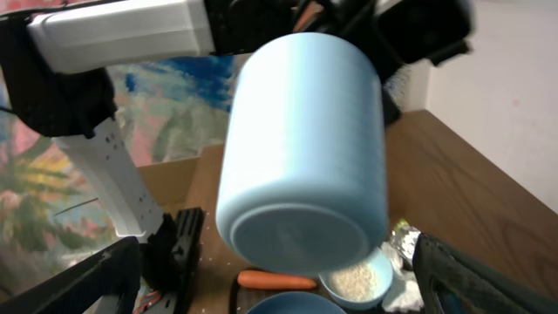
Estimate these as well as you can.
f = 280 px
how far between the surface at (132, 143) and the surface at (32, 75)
About 86.4 cm

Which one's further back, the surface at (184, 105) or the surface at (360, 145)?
The surface at (184, 105)

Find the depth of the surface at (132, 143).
About 108.0 cm

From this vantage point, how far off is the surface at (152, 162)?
About 112.2 cm

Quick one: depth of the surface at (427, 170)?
About 71.7 cm

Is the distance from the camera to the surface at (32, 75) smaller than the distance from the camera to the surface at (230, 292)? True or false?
True

